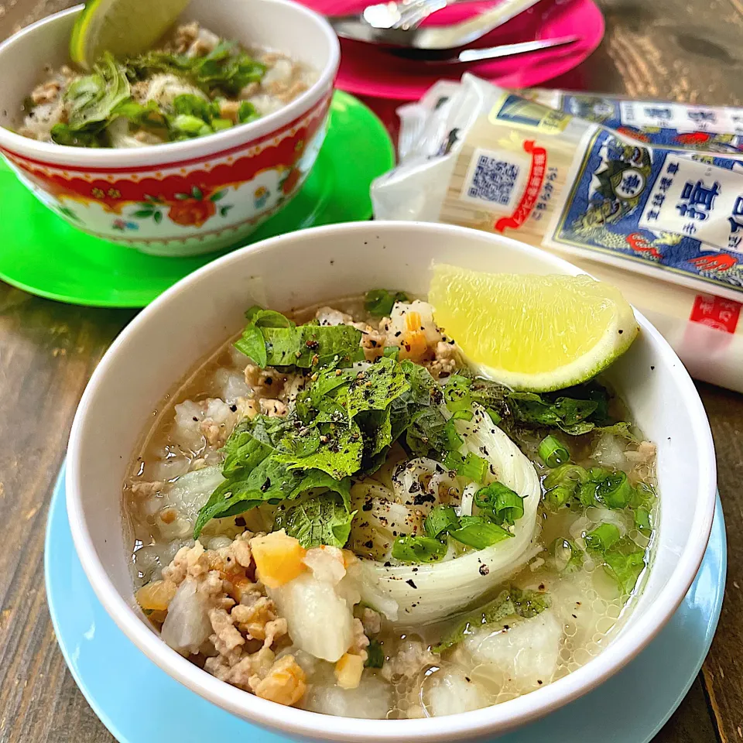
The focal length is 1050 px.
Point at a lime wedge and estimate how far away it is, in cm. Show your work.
Position in the image: (532, 325)
Edge pixels: (429, 300), (631, 340)
Size in the image = √((631 − 429)² + (340 − 300)²) = 206 px
True size ≈ 4.6 cm
Distance = focal length × true size / size in the image = 1050 × 4.6 / 206 = 23.4 cm
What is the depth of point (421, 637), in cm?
20.8
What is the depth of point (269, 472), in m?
0.212
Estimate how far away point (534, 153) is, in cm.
30.1
